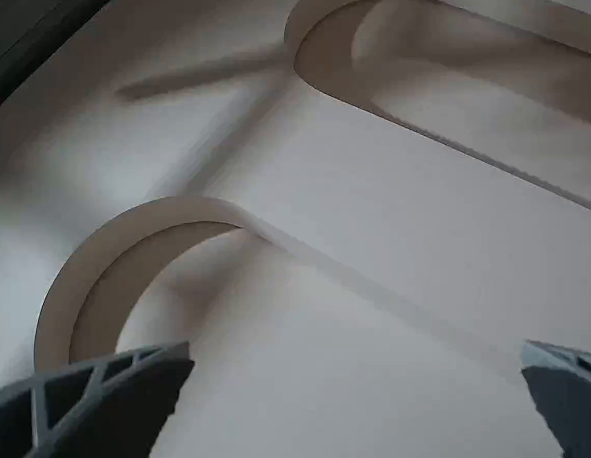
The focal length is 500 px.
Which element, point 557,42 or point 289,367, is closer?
point 289,367

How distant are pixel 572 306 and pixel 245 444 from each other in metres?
0.978

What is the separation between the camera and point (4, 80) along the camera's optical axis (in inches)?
76.37

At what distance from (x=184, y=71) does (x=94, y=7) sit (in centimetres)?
63.2

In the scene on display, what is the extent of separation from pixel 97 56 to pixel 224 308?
3.761 ft

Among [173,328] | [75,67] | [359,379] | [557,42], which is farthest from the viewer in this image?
[75,67]

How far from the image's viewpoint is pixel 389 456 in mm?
1333

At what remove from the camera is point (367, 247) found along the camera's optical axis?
4.629 ft

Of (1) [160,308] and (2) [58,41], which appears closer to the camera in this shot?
(1) [160,308]

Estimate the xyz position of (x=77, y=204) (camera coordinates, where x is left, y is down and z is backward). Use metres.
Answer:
(0.713, -0.077, -1.669)

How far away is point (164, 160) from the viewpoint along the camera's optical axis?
1.683 meters

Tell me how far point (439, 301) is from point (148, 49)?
1.463 meters

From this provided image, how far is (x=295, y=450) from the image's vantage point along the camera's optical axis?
1.393 meters

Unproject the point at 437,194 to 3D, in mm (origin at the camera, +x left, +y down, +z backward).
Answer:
(-412, -100, -1437)

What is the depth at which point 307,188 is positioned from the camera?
153.3 cm

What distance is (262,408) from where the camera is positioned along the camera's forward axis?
1.461 m

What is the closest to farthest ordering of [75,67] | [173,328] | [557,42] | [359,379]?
[359,379]
[173,328]
[557,42]
[75,67]

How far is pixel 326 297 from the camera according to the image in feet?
5.141

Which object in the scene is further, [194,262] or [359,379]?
[194,262]

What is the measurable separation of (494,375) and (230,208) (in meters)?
0.938

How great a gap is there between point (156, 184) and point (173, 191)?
72 mm

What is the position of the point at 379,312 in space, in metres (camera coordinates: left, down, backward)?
(-0.249, 0.257, -1.508)

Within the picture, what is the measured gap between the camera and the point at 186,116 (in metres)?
1.751
